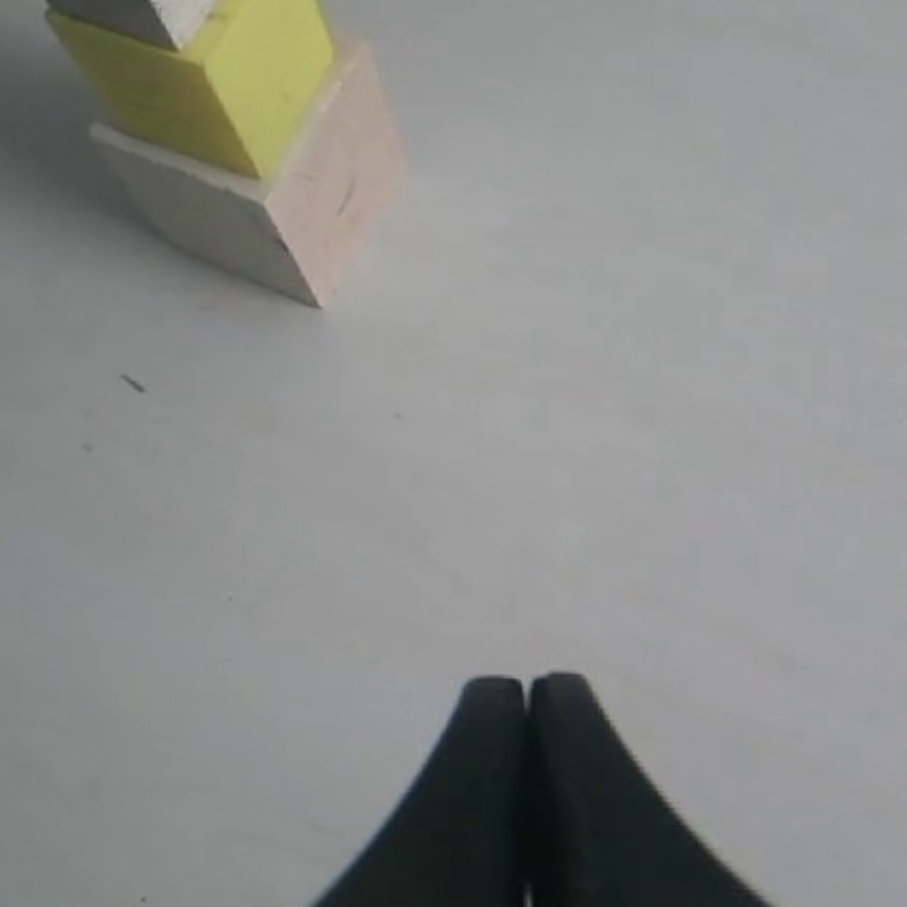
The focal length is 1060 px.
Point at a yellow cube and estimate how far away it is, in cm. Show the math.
Position in the image: (222, 102)
Edges: (106, 102), (325, 70)
Size in pixels = √((325 − 106)² + (102 − 70)²) = 221 px
True size ≈ 7.8 cm
Depth = focal length × true size / size in pixels = 1060 × 7.8 / 221 = 37.4 cm
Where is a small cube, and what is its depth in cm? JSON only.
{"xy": [289, 231], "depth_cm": 40.5}
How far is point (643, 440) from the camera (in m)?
0.42
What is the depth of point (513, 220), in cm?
46.3
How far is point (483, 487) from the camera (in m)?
0.42
